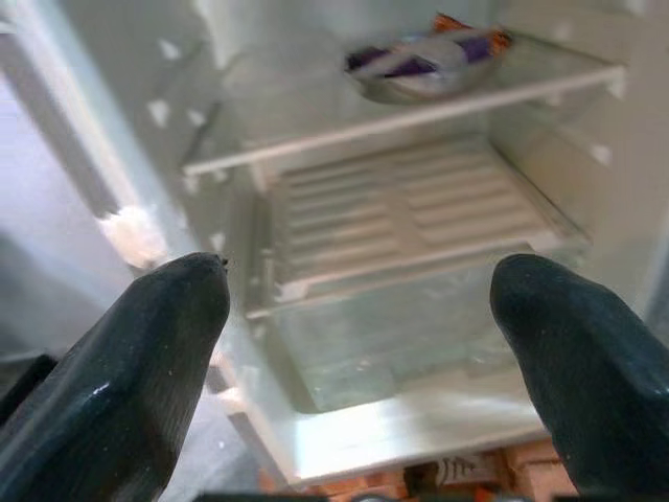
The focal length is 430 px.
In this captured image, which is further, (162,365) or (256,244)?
(256,244)

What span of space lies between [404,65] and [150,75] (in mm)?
213

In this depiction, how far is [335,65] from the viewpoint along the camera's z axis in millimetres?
405

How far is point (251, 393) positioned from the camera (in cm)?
43.1

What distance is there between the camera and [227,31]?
0.539 m

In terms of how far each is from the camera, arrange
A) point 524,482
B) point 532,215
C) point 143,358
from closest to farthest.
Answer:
1. point 143,358
2. point 532,215
3. point 524,482

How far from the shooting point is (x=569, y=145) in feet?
1.478

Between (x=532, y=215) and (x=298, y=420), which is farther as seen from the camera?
(x=298, y=420)

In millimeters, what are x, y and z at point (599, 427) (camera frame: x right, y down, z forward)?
(41, 28, 67)

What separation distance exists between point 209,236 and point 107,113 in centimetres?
15.3

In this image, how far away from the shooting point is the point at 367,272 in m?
0.463

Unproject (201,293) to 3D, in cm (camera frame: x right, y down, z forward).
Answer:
(-2.7, 0.9, 8.6)

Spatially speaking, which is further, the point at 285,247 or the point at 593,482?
the point at 285,247

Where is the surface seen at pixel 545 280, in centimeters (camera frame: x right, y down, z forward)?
(4.0, 0.6, 8.2)

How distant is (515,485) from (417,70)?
1.856ft

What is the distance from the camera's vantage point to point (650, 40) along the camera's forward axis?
32.6 cm

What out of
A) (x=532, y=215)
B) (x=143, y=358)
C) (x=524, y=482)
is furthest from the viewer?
(x=524, y=482)

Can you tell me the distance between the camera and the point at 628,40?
345 mm

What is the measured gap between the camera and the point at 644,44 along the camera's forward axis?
331 millimetres

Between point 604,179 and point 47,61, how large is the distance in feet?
1.484

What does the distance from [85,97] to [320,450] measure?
1.626ft

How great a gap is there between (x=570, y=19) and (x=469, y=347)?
1.270 ft

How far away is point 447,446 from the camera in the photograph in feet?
1.785
